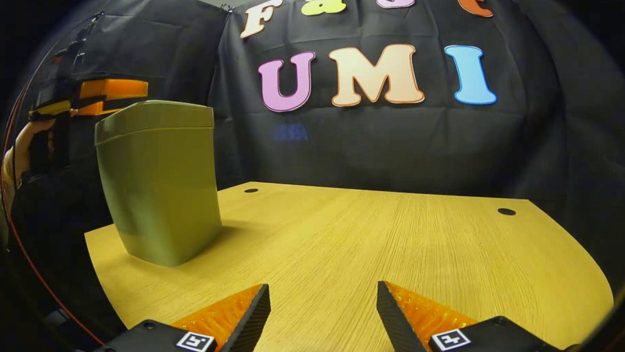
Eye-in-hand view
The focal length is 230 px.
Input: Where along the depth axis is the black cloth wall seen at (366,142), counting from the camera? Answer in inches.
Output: 32 inches
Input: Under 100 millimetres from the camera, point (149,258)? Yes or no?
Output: No
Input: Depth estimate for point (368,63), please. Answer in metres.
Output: 0.77 metres
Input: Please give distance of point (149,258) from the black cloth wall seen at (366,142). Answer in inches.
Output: 31 inches
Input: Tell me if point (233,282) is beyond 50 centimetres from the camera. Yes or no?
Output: No
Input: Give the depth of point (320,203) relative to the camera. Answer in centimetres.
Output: 63 centimetres
